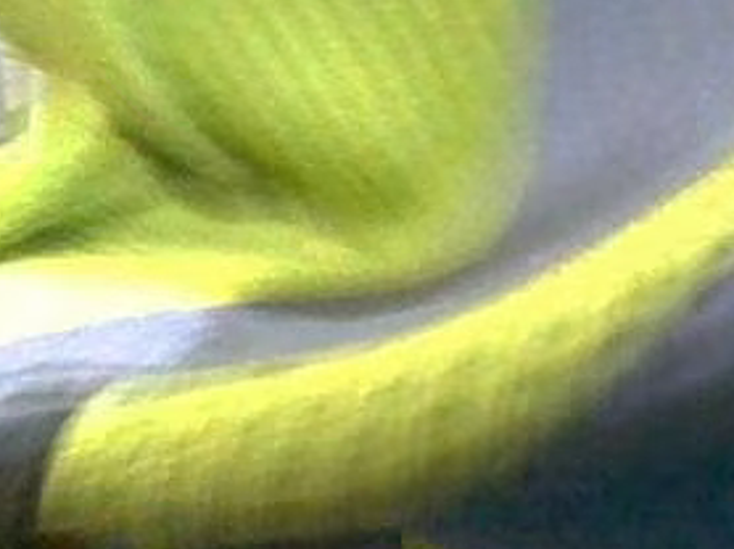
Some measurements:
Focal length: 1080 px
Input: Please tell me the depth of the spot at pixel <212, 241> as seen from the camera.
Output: ~7.0cm
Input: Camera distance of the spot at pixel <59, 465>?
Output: ~5.3cm
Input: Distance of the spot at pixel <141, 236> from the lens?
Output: ~7.3cm
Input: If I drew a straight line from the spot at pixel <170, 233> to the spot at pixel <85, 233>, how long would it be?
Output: ~0.7cm
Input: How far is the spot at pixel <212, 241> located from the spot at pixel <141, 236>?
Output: ~0.7cm
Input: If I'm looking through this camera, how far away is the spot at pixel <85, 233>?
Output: ~7.5cm
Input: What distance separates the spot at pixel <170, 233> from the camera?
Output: ~7.2cm
